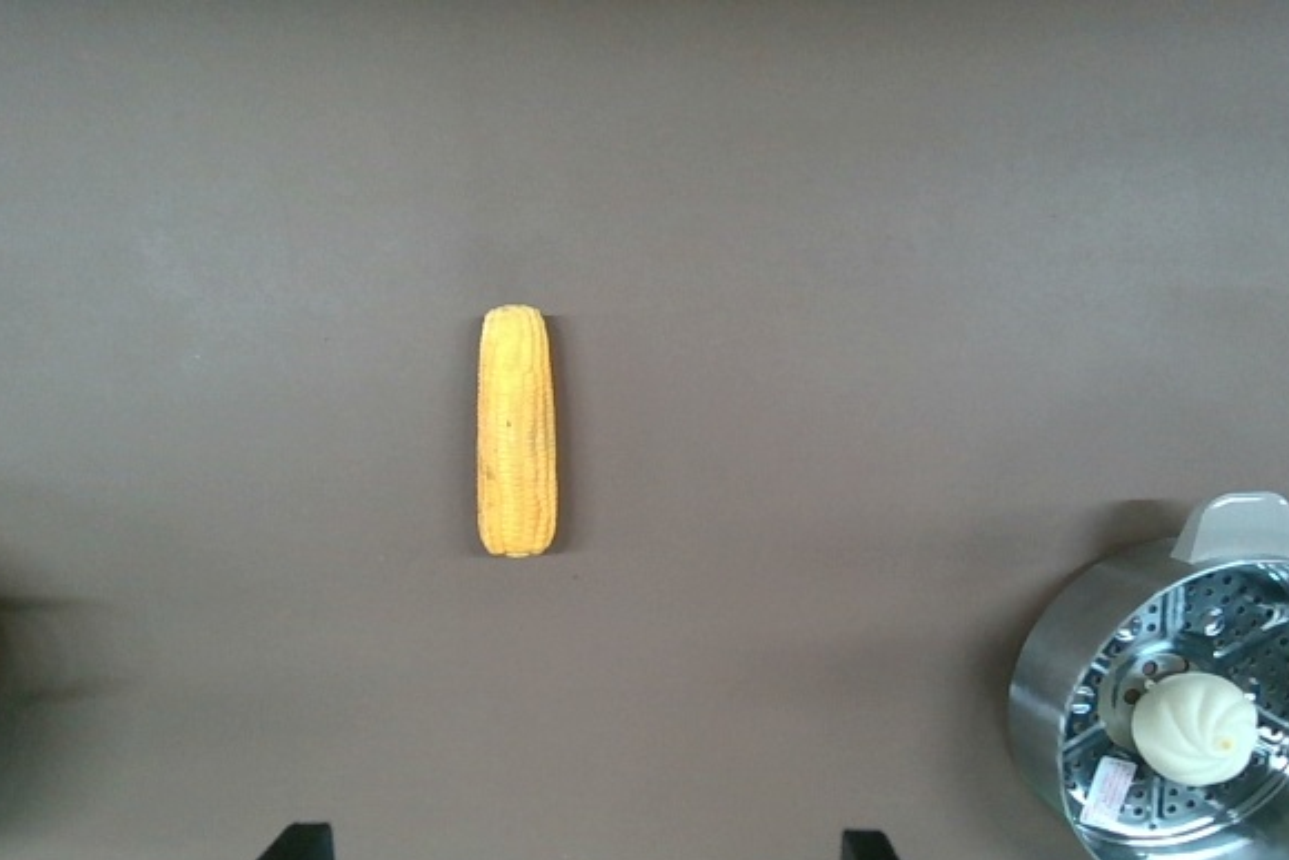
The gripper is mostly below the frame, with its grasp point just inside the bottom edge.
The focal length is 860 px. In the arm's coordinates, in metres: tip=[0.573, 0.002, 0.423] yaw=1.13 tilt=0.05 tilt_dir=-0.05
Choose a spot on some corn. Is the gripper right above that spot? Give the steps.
Corn: pixel (516, 427)
Where the gripper would land: (617, 522)
Gap right in the image ≈ -0.059 m
Gap up in the image ≈ 0.066 m
Image right, in the arm's axes = (cos(yaw), sin(yaw)) = (cos(1.13), sin(1.13)) = (0.427, 0.904)
Image up, in the arm's axes = (-sin(yaw), cos(yaw)) = (-0.904, 0.427)
Move = gap right · image right + gap up · image up = -0.059 · (0.427, 0.904) + 0.066 · (-0.904, 0.427) = (-0.085, -0.025) m
Goal = tip + move = (0.573, 0.002) + (-0.085, -0.025) = (0.488, -0.023) m
Length of the move = √((-0.085)² + (-0.025)²) = 0.089 m
Lined up (within 0.02 m)? 0.089 ≥ 0.02, so no
